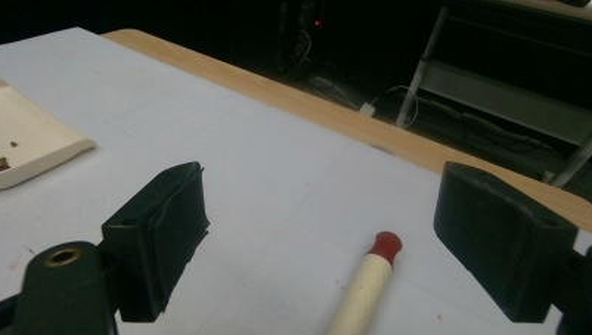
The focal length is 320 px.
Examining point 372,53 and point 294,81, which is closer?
point 372,53

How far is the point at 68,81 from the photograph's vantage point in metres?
0.412

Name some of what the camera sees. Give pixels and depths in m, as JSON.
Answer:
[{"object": "red-tipped handle", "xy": [366, 285], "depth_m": 0.219}]

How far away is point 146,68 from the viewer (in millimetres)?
464

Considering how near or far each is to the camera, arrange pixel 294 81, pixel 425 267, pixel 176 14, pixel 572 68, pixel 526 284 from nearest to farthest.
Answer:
pixel 526 284 → pixel 425 267 → pixel 572 68 → pixel 176 14 → pixel 294 81

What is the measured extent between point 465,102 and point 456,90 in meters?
0.072

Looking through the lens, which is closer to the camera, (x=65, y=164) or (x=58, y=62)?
(x=65, y=164)

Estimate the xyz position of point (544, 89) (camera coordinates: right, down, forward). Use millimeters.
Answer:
(1046, -330, 1349)

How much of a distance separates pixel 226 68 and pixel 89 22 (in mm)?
1004

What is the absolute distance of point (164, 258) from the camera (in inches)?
2.83

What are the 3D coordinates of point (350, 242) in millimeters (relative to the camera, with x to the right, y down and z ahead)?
(46, 64, 271)

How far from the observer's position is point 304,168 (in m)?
0.337

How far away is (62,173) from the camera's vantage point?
0.292 meters

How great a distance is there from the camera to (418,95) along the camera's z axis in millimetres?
1826

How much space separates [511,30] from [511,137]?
0.706 meters

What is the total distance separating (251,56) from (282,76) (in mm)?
255

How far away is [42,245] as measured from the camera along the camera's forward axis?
235 mm

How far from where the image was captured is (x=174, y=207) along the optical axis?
0.078 m
